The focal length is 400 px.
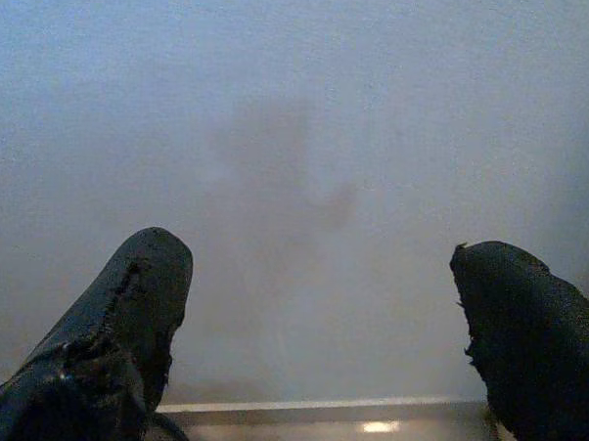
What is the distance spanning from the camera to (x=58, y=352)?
2.33 inches

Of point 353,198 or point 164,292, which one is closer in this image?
point 164,292

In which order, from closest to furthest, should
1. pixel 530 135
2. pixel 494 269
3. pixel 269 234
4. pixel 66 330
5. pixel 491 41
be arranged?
pixel 66 330 → pixel 494 269 → pixel 491 41 → pixel 530 135 → pixel 269 234

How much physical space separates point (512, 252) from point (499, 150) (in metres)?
0.259

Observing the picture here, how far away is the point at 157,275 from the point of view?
3.20 inches

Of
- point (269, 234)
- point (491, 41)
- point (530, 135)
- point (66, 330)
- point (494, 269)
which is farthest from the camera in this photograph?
point (269, 234)

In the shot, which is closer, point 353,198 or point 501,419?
point 501,419

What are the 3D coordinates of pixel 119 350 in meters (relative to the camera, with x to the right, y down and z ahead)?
(-0.028, 0.021, 0.064)

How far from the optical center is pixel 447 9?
23.6 centimetres

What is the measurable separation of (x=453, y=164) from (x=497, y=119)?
4.7 cm

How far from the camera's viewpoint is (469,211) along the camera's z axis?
359 millimetres

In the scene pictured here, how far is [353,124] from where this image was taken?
29.4 cm

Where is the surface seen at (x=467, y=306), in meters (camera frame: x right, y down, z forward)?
(0.042, 0.021, 0.096)

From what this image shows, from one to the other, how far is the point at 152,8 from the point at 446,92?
0.652 feet

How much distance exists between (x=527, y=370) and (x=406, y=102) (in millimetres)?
241

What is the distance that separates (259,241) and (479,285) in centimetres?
30.4

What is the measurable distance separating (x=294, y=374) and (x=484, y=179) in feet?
1.428

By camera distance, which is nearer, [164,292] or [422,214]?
[164,292]

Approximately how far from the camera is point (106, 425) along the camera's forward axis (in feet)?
0.197

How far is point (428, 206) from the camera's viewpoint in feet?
1.169

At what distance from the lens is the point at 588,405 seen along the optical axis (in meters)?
0.061

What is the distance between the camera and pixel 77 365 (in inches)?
2.30

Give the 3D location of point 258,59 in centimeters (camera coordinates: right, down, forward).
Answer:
(-2.3, -10.4, 25.3)
